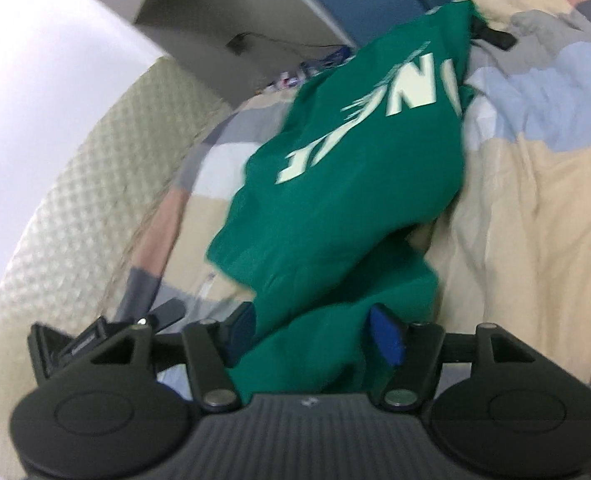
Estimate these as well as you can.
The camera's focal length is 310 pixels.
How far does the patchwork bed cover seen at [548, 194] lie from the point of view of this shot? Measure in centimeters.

Roughly 19.3 centimeters

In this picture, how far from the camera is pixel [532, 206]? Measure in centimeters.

Roughly 19.7 centimeters

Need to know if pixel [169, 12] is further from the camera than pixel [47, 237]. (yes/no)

Yes

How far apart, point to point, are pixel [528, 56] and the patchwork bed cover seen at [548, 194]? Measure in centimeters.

Roughly 27.8 centimeters

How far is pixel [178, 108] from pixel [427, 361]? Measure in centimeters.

Roughly 126.7 centimeters

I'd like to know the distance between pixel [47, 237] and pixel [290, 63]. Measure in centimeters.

Roughly 138.3 centimeters

